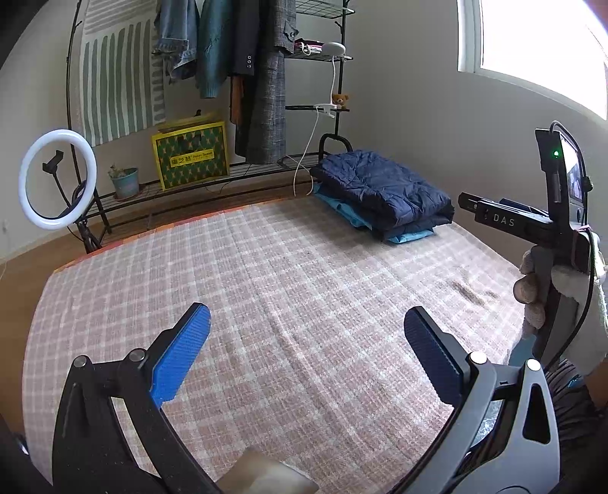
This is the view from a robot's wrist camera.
Query: Range to the point at (460, 188)?
Result: 39.5 inches
Query: Looking at this photo, is the point at (438, 140) or the checked blanket seen at (288, 273) farther from where the picture was taken?
Result: the point at (438, 140)
Query: How far into the scene is the clothes rack seen at (323, 108), counting from the camera?
Result: 38.7 inches
Query: what depth is the point at (371, 97) at
Result: 53.0 inches
Query: Can you tell me whether the point at (294, 387) or the point at (386, 101) is closer to the camera?
Result: the point at (294, 387)
Query: Depth reading at the point at (465, 120)?
Result: 33.3 inches
Query: Find the distance between the checked blanket seen at (288, 273) and the clothes rack seen at (323, 108).
Result: 35.3 inches
Query: Find the depth of the point at (233, 391).
Result: 9.6 inches
